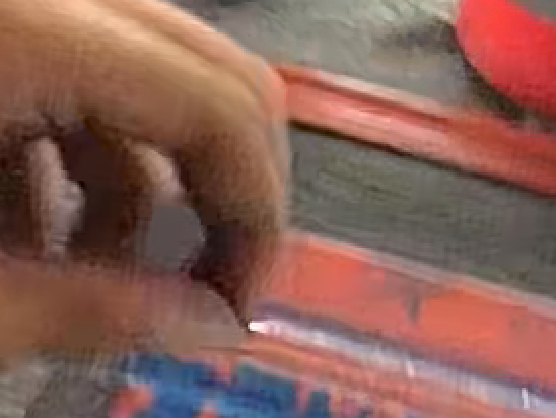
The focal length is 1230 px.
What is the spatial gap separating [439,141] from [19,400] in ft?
0.542

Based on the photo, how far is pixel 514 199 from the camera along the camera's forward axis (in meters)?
0.413

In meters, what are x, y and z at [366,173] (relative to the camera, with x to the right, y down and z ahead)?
(0.030, -0.012, 0.422)

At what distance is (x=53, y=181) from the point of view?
29.5 cm

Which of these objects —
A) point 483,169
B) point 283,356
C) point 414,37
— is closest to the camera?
point 283,356

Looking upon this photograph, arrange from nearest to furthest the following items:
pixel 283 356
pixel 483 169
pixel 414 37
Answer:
pixel 283 356, pixel 483 169, pixel 414 37

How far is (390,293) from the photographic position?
1.284 ft

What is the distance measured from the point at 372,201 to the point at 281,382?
0.246 feet

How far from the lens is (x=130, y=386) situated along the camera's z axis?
0.373 m

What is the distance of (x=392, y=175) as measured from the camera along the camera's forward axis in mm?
421

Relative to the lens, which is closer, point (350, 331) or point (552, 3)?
point (350, 331)

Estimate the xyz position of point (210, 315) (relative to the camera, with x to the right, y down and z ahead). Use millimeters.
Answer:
(-14, 22, 256)

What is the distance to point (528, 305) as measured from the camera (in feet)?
1.266

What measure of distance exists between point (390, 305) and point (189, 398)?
0.069 metres

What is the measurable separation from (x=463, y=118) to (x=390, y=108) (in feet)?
0.088

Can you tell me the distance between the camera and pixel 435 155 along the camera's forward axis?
427 mm

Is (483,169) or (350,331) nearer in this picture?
(350,331)

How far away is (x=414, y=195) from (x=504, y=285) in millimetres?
45

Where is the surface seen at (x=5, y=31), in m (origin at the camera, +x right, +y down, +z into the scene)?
(-0.050, -0.033, 0.229)

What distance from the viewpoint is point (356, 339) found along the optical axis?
1.250ft

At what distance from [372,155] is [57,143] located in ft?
0.535

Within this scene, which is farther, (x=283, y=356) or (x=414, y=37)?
(x=414, y=37)

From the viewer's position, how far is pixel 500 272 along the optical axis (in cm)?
39.5
